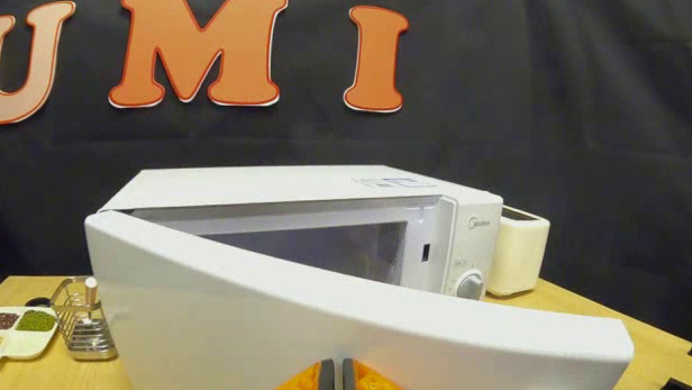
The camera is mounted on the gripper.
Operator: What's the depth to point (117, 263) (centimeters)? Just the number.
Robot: 21.0
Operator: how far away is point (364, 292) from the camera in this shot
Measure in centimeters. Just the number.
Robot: 15.1
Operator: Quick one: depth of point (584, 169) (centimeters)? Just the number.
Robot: 93.7
